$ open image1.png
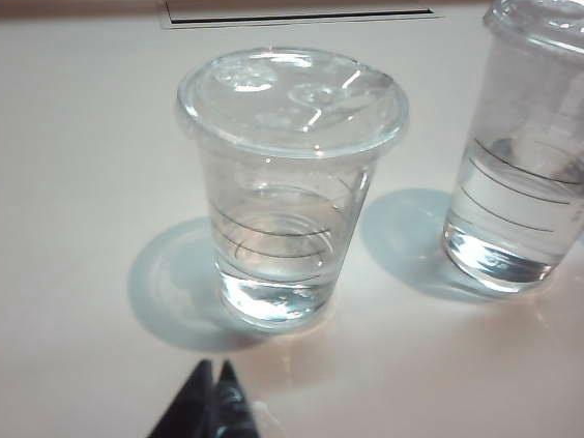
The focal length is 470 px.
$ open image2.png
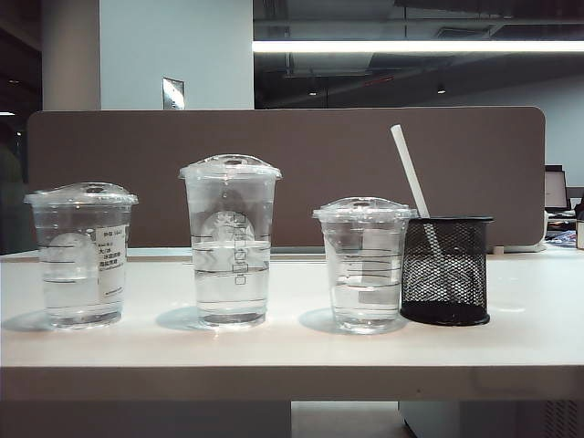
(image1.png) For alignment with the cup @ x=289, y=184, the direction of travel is right.
